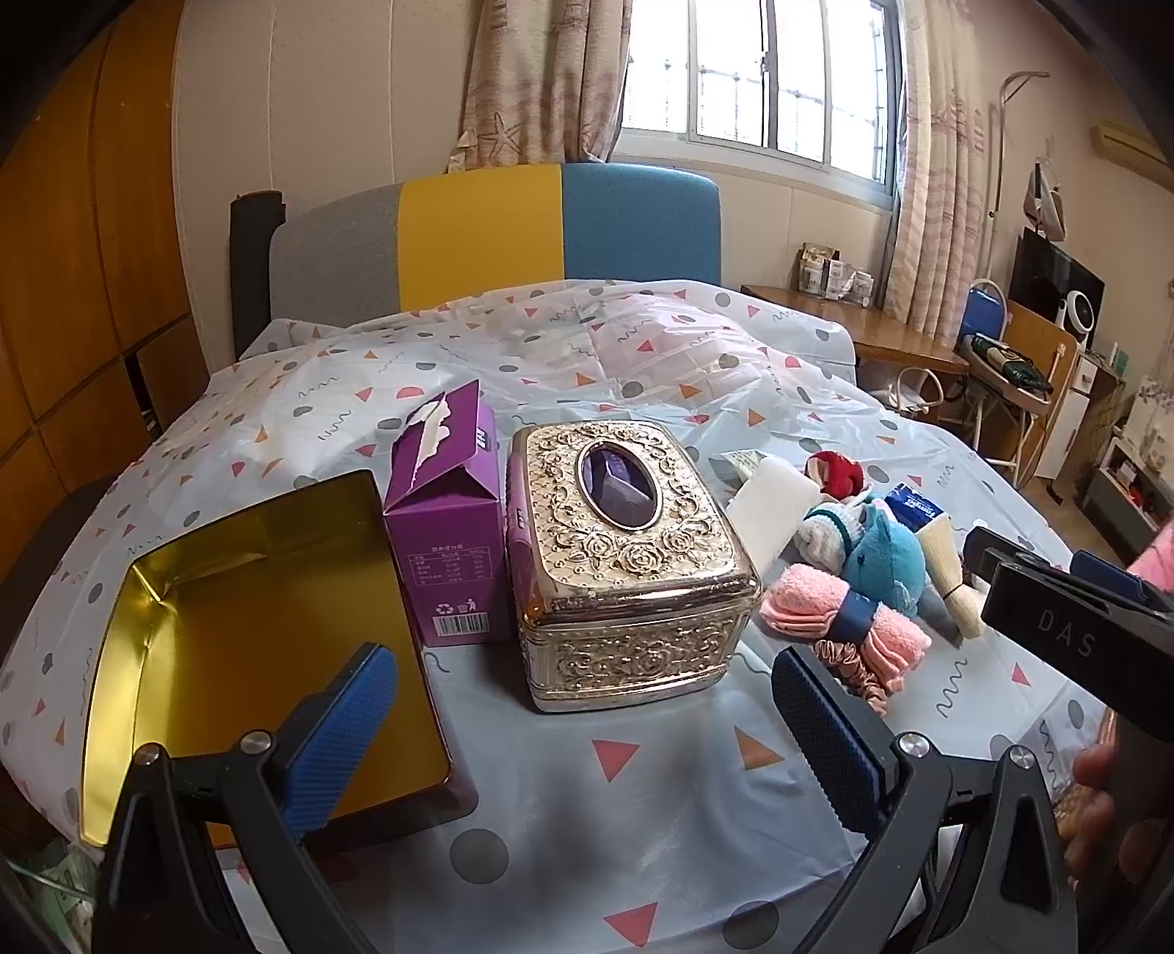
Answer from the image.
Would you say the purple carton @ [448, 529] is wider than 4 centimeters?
Yes
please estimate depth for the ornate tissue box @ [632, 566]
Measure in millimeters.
~210 millimeters
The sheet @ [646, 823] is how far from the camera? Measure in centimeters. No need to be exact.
~20 centimeters
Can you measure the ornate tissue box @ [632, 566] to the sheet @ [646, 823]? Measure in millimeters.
~142 millimeters
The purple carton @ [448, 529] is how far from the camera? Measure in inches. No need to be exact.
~9 inches
